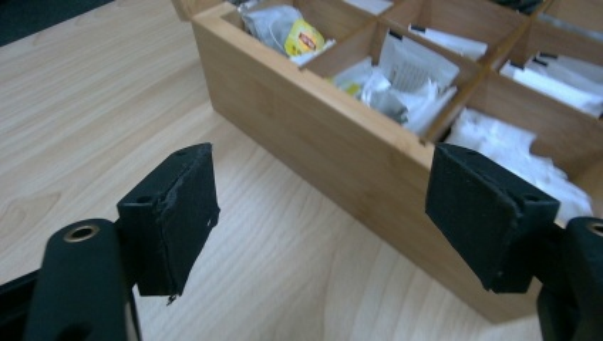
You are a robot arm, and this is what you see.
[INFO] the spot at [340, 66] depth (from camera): 18.4 centimetres
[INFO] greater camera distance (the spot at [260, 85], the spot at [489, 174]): The spot at [260, 85]
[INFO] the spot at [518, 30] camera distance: 18.7 centimetres
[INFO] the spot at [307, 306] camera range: 16.2 centimetres
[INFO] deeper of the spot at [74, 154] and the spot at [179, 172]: The spot at [74, 154]
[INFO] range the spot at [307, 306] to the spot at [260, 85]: 12.2 centimetres
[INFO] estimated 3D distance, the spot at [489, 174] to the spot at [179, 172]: 8.0 centimetres
